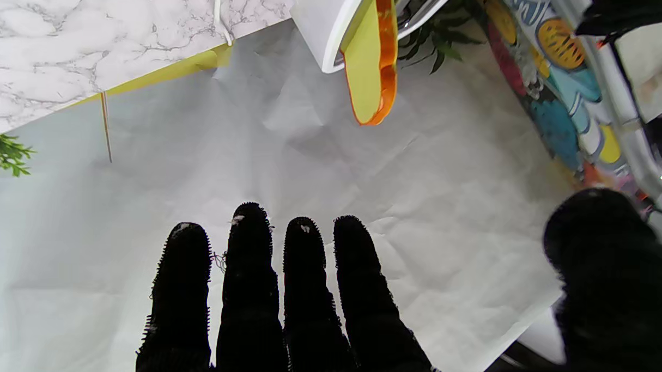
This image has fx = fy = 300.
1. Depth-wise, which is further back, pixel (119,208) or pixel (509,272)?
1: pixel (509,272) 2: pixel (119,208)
1
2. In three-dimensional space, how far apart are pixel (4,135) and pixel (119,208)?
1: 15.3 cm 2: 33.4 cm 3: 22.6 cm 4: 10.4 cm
3
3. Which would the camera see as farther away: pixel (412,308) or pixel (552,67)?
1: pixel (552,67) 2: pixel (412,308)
1
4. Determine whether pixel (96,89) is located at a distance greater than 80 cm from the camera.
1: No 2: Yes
1
